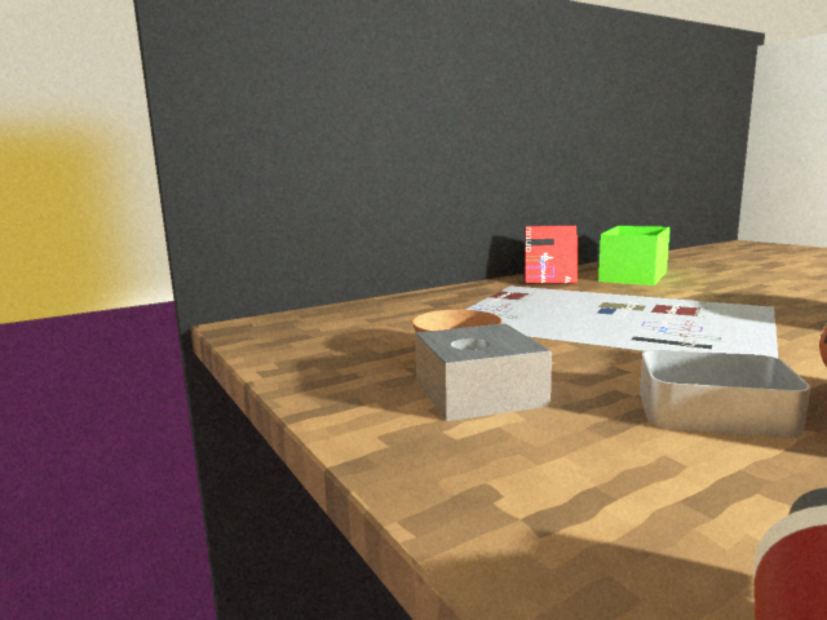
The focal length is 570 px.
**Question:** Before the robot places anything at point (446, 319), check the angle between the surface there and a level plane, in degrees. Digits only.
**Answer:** 76

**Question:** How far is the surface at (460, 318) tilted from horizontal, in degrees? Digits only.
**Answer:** 76

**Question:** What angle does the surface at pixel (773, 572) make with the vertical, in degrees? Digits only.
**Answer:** 28

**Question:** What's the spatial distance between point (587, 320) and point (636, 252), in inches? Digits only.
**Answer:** 8.3

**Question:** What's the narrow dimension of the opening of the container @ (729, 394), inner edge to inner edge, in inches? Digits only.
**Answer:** 2.5

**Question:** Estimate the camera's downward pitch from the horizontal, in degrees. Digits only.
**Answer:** 14

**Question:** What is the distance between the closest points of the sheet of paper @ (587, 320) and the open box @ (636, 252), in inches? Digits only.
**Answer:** 2.9

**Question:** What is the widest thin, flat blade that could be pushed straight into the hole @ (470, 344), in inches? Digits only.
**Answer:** 1.0

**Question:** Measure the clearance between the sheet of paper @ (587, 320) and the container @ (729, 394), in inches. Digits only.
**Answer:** 2.6

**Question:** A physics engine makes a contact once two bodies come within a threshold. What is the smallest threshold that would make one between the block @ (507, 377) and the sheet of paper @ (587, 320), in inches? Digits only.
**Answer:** 3.8

